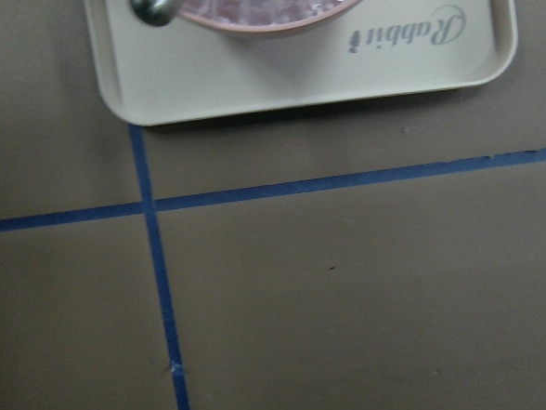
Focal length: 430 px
1. what's the real distance pixel (44, 364) to pixel (17, 386)
3.1 cm.
2. how far away is pixel (404, 386) from the camera in this shot
34.4 cm.
3. what's the real distance pixel (284, 324) to pixel (125, 2)
27.8 cm.
4. How far do you reckon pixel (93, 202) is from pixel (404, 386)?
28.8 cm.
5. how far away is pixel (17, 386) from the camera in this shot
35.5 cm.
6. How far off is pixel (125, 2) from whoever took this picture?
33.0 cm.
7. From the camera, how far is pixel (93, 202)?
34.4 cm.
8. How far back from the lens is pixel (44, 364)?
35.3 cm.
